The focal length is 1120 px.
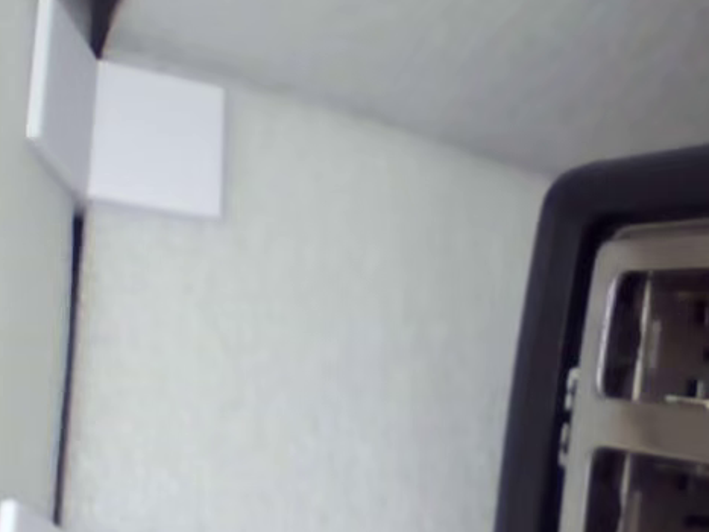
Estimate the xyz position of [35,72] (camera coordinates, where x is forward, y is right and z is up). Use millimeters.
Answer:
(506, -131, 80)

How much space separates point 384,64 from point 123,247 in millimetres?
159

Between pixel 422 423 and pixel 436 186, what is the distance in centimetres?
14.0

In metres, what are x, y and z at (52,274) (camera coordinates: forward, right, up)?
(0.502, -0.124, -0.004)

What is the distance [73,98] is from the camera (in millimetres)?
532

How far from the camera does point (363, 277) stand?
59.0 centimetres

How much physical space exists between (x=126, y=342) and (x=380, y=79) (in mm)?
188

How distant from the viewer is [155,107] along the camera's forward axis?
573 mm

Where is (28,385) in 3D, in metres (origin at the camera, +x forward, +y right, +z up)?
(0.465, -0.124, -0.046)

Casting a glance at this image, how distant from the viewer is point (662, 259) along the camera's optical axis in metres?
0.438

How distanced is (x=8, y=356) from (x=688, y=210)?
26.7 centimetres

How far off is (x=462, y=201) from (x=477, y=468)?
0.156m

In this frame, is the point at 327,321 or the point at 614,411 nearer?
the point at 614,411

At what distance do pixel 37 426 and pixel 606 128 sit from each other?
34.3 centimetres

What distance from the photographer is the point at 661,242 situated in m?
0.441

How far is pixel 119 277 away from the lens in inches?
21.07

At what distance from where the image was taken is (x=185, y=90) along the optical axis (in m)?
0.583

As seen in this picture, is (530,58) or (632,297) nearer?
(632,297)

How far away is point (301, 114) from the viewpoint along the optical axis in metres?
0.612

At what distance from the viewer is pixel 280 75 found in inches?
23.57
